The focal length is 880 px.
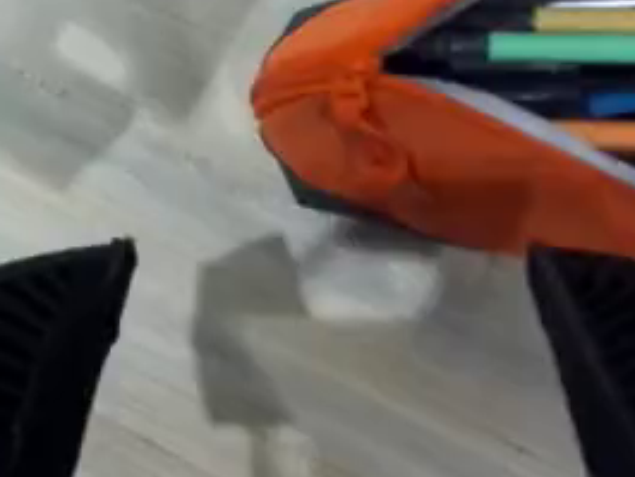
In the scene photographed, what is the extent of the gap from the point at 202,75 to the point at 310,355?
12.0 centimetres

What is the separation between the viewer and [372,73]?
0.251 m

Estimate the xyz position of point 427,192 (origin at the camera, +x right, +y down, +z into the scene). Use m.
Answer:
(0.036, -0.015, 0.286)

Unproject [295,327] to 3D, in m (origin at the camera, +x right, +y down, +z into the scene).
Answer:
(-0.008, 0.035, 0.349)

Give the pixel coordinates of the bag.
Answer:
(597, 128)

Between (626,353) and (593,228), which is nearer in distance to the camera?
(626,353)

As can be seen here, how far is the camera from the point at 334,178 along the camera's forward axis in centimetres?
29.8

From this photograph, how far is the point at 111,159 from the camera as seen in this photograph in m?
0.355

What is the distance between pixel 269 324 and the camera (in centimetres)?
35.1

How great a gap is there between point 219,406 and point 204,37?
0.486 feet

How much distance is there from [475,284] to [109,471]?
16.6 centimetres

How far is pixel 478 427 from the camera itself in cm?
34.2

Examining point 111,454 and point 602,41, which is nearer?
point 602,41

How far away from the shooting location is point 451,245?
341 millimetres

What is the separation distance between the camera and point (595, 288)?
0.524 feet

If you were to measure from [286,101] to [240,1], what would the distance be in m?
0.091

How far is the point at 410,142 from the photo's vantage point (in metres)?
0.268

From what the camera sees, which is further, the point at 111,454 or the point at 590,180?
the point at 111,454
